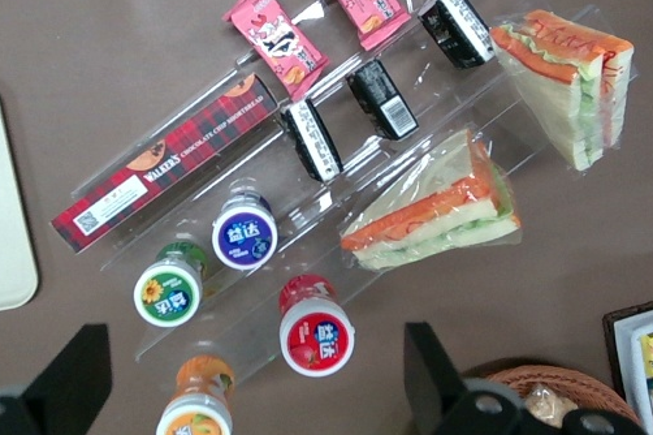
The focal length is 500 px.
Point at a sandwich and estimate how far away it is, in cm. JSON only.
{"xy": [569, 69], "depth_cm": 34.8}
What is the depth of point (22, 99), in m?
0.558
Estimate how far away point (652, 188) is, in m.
0.612
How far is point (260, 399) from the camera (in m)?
0.603
